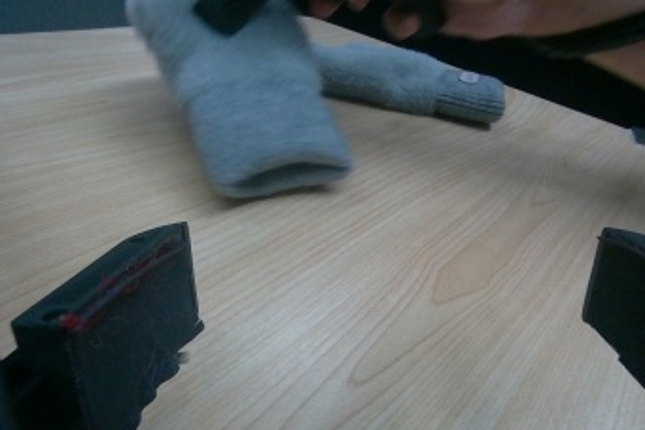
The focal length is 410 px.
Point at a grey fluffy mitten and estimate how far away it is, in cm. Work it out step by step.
Position in the image: (244, 80)
Opposite edges: (187, 113), (311, 51)
Apparent size = sqrt((311 - 187)**2 + (113 - 51)**2) = 139 px
True size ~ 8.4 cm
Distance = focal length * true size / apparent size = 410 * 8.4 / 139 = 24.8 cm
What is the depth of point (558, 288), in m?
0.21
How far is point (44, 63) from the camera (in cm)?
35.5
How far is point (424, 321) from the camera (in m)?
0.18
